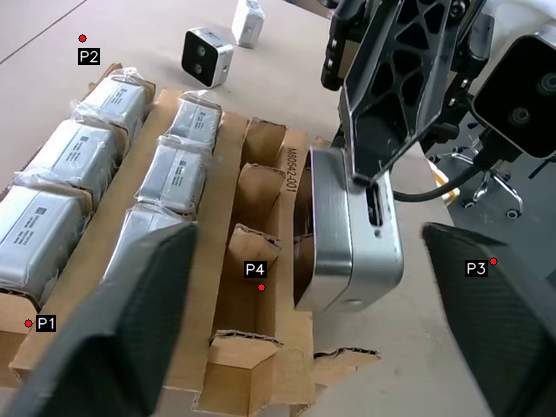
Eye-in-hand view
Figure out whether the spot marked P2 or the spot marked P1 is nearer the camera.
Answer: spot marked P1
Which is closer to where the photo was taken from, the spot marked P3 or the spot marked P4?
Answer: spot marked P3
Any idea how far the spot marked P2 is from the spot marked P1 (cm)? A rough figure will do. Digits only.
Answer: 26
